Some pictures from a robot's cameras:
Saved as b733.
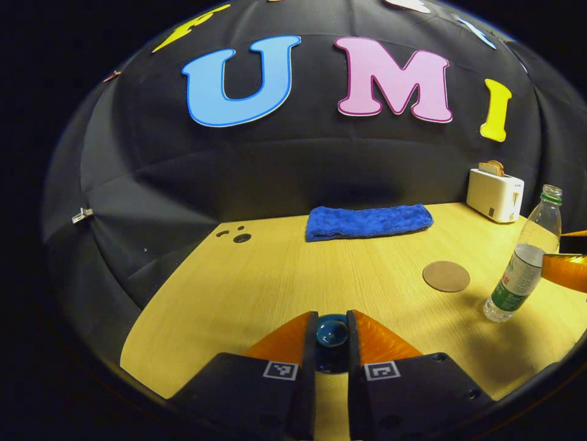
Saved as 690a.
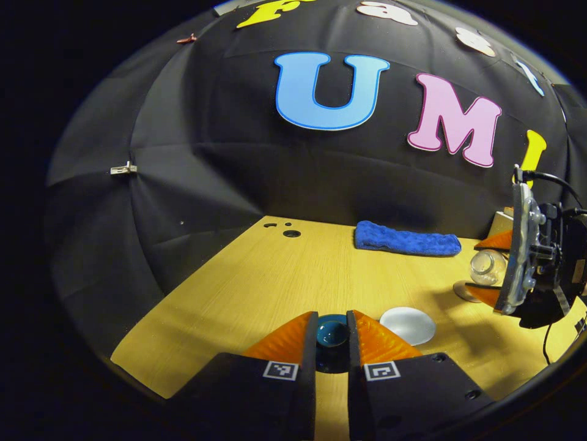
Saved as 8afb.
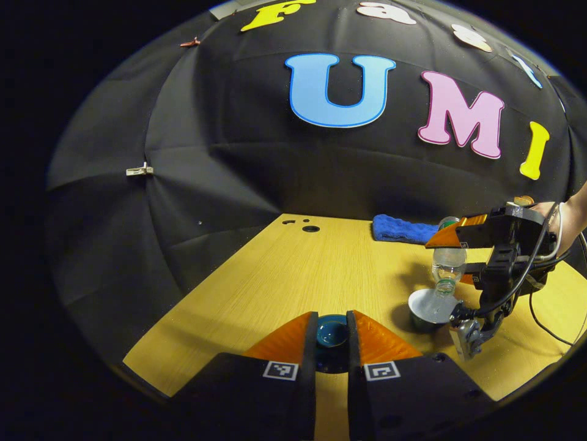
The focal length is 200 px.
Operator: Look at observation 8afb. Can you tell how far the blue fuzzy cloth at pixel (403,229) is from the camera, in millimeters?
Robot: 541
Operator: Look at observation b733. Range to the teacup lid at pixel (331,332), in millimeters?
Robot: 108
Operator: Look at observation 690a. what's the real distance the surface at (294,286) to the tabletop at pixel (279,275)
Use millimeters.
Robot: 47
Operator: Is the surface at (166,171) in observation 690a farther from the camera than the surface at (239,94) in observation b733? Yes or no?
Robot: Yes.
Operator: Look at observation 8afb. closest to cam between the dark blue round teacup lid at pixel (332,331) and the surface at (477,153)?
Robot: dark blue round teacup lid at pixel (332,331)
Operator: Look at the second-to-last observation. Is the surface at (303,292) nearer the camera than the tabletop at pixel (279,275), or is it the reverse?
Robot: surface at (303,292)
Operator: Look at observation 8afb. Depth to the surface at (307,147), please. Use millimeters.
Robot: 569
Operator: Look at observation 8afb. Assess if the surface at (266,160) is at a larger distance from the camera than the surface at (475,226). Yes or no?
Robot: Yes.
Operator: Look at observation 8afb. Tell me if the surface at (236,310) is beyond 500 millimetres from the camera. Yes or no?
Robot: No.
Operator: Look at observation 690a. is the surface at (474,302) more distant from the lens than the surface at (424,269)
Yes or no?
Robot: No.
